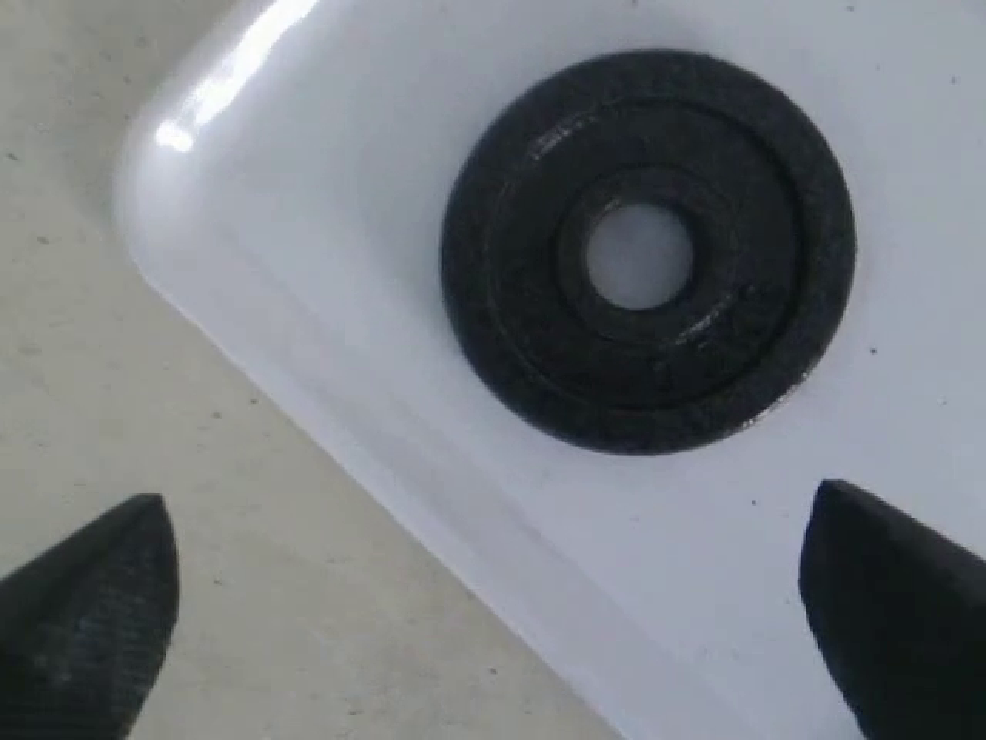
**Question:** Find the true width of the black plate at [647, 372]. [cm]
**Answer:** About 9.2cm.

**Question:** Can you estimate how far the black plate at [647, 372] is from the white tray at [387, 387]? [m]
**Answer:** It comes to 0.064m.

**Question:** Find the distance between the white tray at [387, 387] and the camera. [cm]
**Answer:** It's about 18.8cm away.

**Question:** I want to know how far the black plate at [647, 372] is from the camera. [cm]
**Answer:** Depth: 17.2cm.

